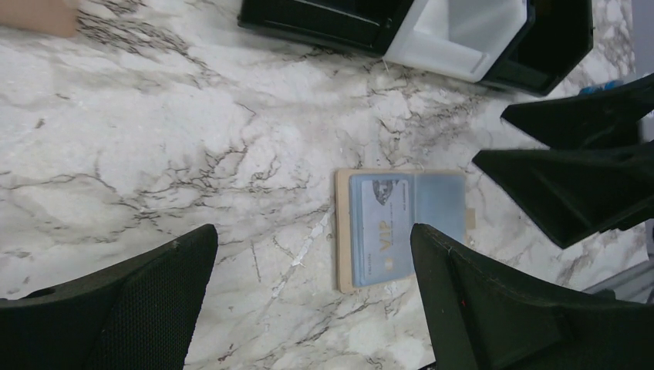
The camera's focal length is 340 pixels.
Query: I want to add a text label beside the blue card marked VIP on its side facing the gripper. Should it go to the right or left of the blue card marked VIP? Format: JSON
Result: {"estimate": "left"}
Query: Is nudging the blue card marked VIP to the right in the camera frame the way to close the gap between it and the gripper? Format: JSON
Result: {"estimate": "no"}
